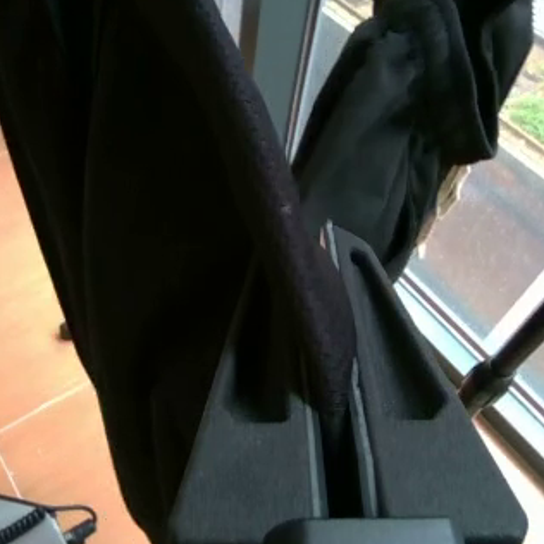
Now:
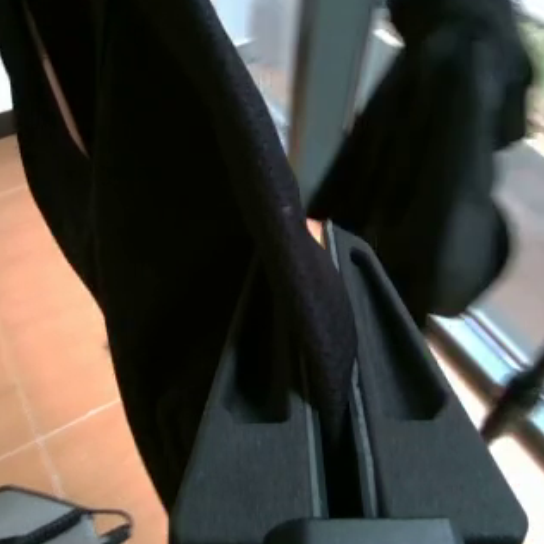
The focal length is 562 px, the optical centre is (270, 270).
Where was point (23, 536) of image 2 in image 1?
out of view
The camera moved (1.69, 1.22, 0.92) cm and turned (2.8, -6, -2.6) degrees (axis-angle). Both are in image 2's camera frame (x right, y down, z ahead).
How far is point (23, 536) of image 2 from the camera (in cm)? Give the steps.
Same point in image 1: out of view, so can't triangulate
Depth ≈ 81.5 cm
